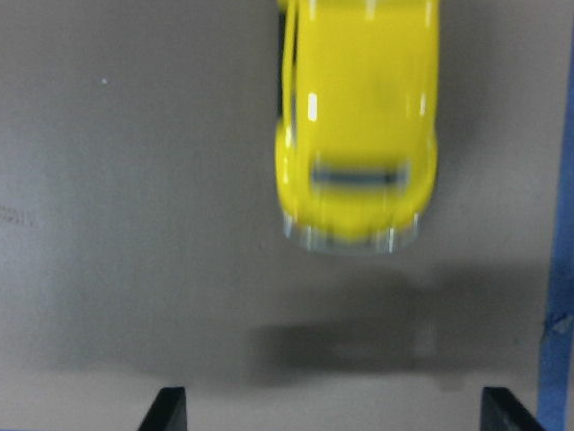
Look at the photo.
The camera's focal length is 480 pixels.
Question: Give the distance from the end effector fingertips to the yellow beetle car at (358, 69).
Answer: Estimated at 10.5 cm.

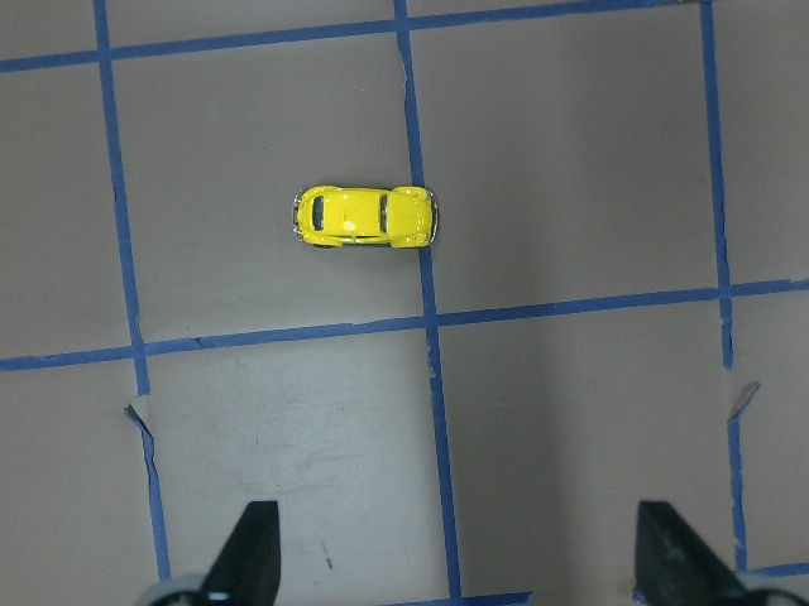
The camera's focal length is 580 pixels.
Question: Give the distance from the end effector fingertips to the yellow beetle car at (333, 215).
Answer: Estimated at 32.4 cm.

